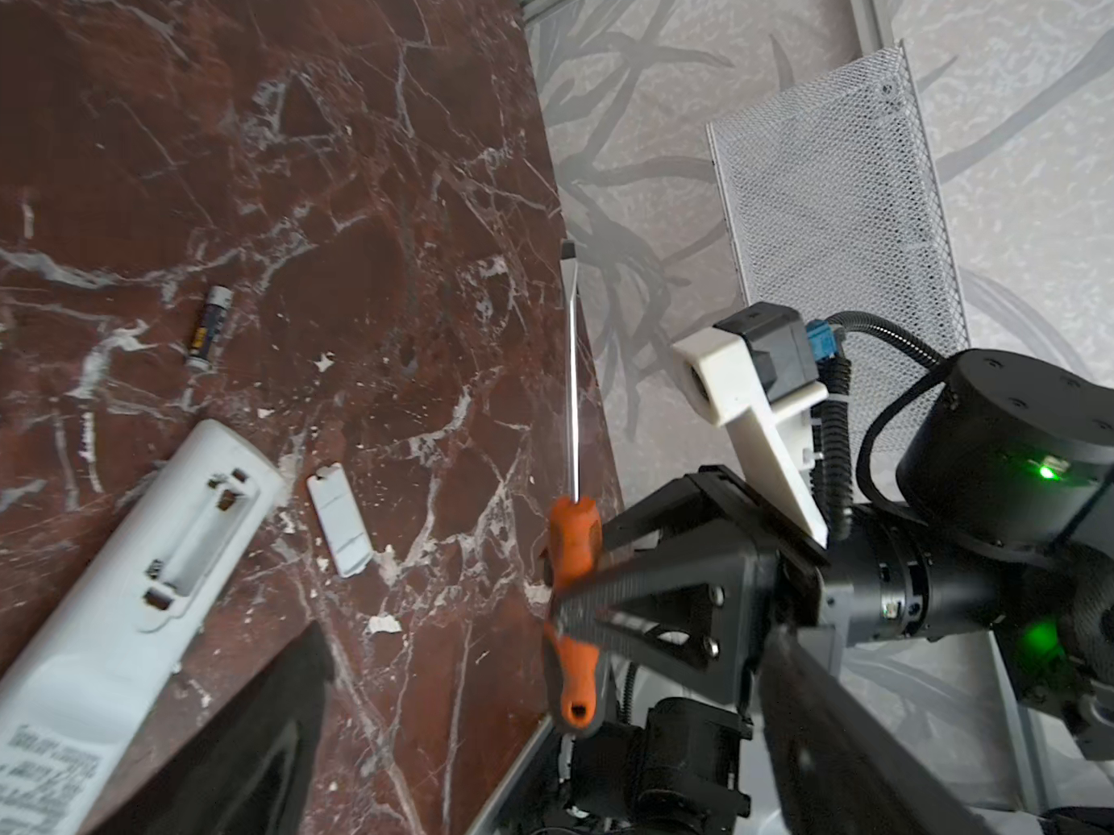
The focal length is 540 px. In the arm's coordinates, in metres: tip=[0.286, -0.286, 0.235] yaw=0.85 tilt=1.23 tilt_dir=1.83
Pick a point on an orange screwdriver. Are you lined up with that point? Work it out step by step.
Orange screwdriver: pixel (573, 662)
Spot straight below the gripper: (35, 652)
Error right in the picture ≈ 0.134 m
Error up in the picture ≈ -0.006 m
Picture right, in the arm's axes = (cos(yaw), sin(yaw)) = (cos(0.85), sin(0.85)) = (0.660, 0.751)
Picture up, in the arm's axes = (-sin(yaw), cos(yaw)) = (-0.751, 0.660)
Move = error right × picture right + error up × picture up = 0.134 × (0.660, 0.751) + (-0.006) × (-0.751, 0.660) = (0.093, 0.097) m
New position = tip + move = (0.286, -0.286) + (0.093, 0.097) = (0.379, -0.189) m
Length of the move = √(0.093² + 0.097²) = 0.134 m
Lined up (within 0.02 m)? 0.134 ≥ 0.02, so no
